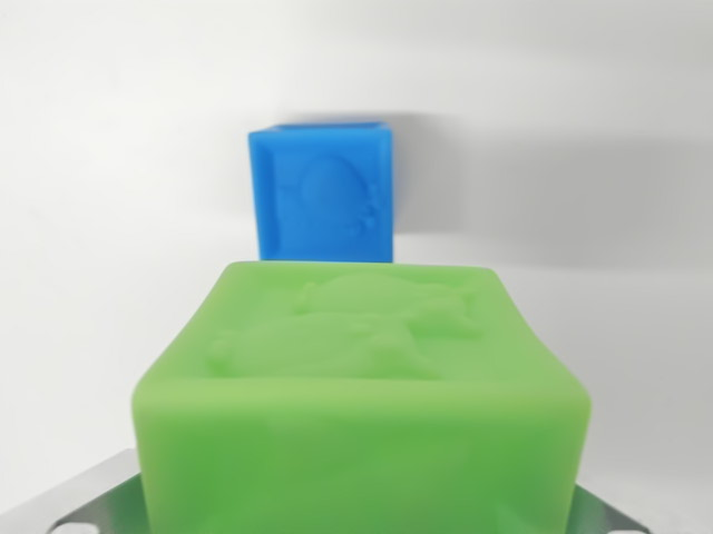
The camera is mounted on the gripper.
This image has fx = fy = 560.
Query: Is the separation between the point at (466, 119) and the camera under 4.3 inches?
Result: no
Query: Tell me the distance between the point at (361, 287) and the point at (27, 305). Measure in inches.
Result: 10.1 inches
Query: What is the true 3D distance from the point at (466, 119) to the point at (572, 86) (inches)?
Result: 1.9 inches
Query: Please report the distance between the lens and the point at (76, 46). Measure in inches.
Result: 9.9 inches
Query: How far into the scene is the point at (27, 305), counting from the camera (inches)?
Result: 11.3 inches
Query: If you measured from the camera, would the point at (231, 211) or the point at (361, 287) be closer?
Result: the point at (361, 287)
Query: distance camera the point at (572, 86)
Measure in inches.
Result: 10.0 inches
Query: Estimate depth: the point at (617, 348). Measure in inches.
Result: 11.3 inches
